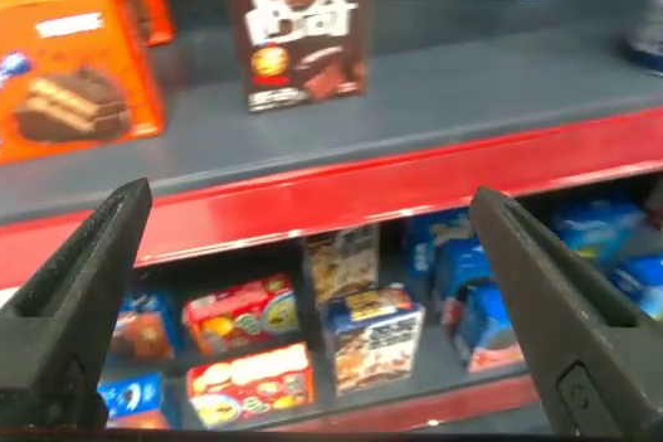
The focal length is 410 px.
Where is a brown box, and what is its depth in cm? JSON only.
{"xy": [301, 45], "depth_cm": 28.1}
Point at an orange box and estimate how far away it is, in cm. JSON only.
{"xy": [19, 82], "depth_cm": 26.0}
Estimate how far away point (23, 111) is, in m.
0.273
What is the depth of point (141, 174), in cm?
26.8
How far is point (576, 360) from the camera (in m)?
0.077
